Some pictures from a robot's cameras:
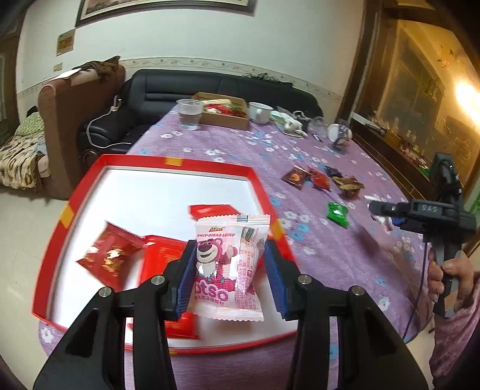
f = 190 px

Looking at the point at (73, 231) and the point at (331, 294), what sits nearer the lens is the point at (331, 294).
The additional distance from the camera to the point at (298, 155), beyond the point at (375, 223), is 15.5 centimetres.
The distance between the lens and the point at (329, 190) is 36.6 centimetres.
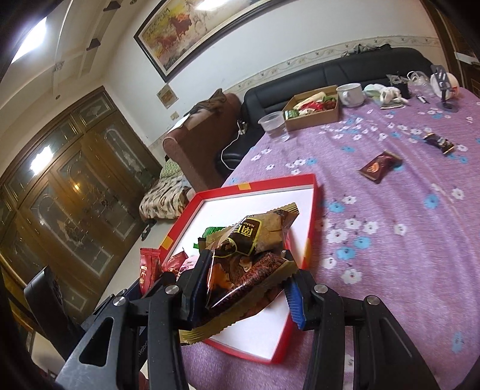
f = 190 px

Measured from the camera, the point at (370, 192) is 22.0 centimetres away.
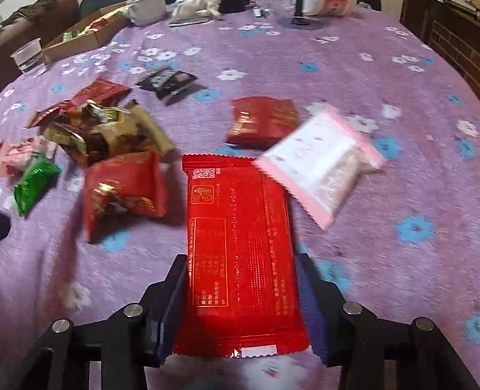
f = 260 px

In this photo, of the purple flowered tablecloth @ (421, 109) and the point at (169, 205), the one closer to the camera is the point at (169, 205).
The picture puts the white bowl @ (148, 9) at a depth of 40.9 centimetres.
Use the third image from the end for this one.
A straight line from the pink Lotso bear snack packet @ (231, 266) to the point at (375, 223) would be 38.9 centimetres long.
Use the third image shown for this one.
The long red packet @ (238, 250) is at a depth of 12.1 centimetres.
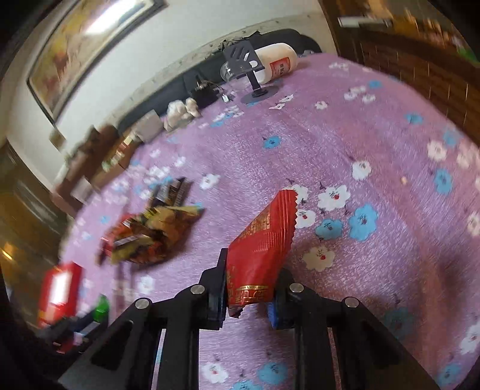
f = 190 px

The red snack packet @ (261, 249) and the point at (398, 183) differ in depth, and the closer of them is the red snack packet @ (261, 249).
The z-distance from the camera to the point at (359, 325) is 4.9 centimetres.
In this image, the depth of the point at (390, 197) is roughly 10.5 centimetres.
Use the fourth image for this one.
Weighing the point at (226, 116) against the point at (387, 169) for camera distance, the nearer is the point at (387, 169).
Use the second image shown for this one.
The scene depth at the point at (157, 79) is 189.6 centimetres.
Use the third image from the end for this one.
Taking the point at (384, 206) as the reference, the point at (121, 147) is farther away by 237.0 centimetres.
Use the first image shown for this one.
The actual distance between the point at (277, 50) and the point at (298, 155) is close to 160.8 centimetres.
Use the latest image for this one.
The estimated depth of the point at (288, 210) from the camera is 8.5 centimetres.
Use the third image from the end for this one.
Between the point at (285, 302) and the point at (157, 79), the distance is 282.6 centimetres.
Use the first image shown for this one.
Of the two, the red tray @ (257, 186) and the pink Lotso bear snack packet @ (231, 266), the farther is the red tray.
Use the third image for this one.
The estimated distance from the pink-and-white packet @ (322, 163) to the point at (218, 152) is 7.3 centimetres.
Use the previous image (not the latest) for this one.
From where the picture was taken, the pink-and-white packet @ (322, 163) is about 14.5 centimetres away.
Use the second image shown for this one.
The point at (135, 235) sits 270.9 centimetres from the camera.
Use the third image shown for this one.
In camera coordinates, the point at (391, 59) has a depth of 26.1 centimetres.
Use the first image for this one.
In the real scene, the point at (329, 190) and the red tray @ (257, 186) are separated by 18.8 centimetres, point to point.
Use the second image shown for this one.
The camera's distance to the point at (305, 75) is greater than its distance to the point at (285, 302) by 101.0 centimetres.
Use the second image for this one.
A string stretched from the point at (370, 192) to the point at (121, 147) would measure 344.2 centimetres.
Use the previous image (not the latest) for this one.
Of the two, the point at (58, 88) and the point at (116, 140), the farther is the point at (58, 88).
